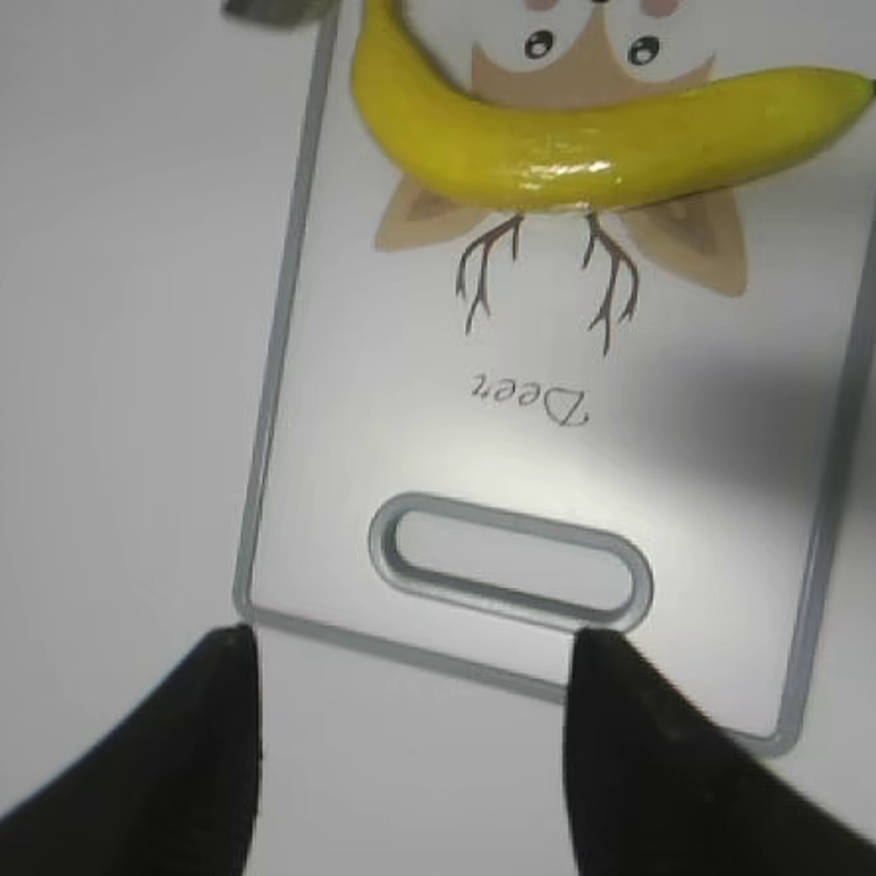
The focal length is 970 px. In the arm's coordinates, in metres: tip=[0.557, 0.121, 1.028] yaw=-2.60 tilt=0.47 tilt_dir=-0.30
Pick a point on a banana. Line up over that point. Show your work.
Banana: pixel (727, 133)
Where the gripper would land: (622, 524)
Offset right in the image ~ 0.034 m
Offset up in the image ~ 0.131 m
Image right, in the arm's axes = (cos(yaw), sin(yaw)) = (cos(-2.60), sin(-2.60)) = (-0.857, -0.516)
Image up, in the arm's axes = (-sin(yaw), cos(yaw)) = (0.516, -0.857)
Move = offset right * image right + offset up * image up = 0.034 * (-0.857, -0.516) + 0.131 * (0.516, -0.857) = (0.038, -0.130) m
New position = tip + move = (0.557, 0.121) + (0.038, -0.130) = (0.595, -0.009) m
Distance to move = sqrt(0.038**2 + (-0.130)**2) = 0.135 m
Lined up before the move (within 0.02 m)? 0.135 >= 0.02, so no
